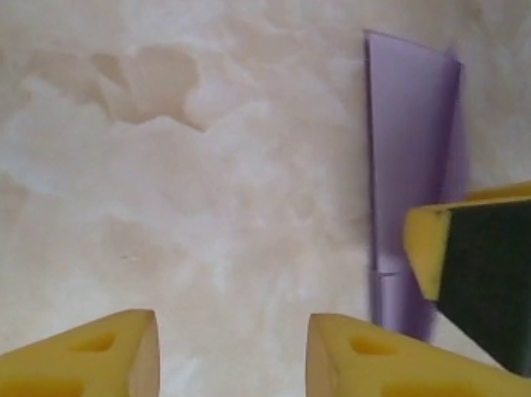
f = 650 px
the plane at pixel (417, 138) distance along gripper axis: 19.3 cm
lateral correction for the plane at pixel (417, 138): Right
